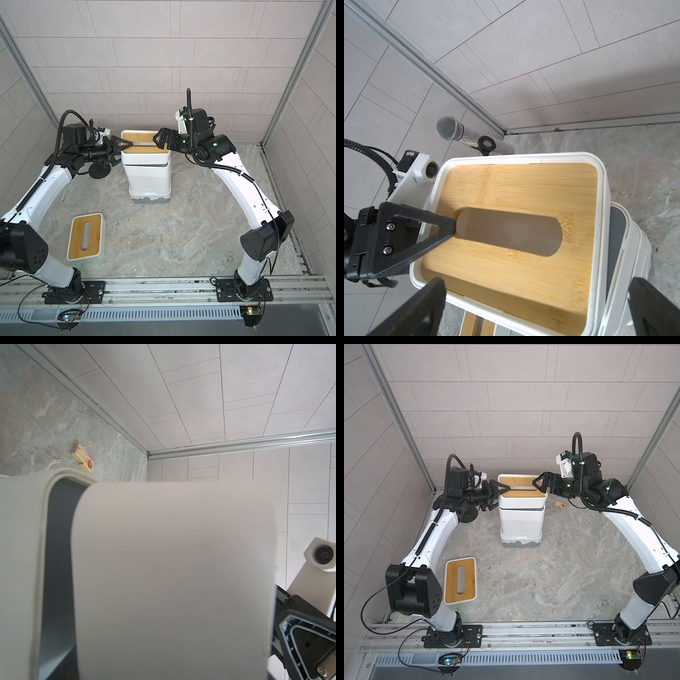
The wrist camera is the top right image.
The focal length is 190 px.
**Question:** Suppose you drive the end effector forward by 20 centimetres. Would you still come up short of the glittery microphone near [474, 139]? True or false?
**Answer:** true

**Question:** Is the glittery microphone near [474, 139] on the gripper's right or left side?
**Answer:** left

